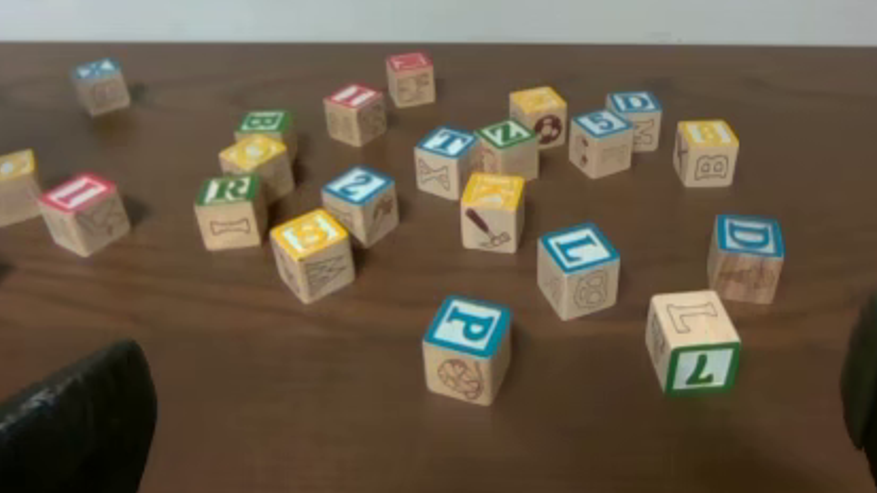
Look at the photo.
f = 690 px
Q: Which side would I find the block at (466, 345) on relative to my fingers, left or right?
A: Left, that's it.
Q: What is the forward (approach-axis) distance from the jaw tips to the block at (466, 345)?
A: 15.1 centimeters ahead.
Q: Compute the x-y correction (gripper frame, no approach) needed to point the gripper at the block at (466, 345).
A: Move the gripper 1.3 centimeters to the left and 11.7 centimeters down.
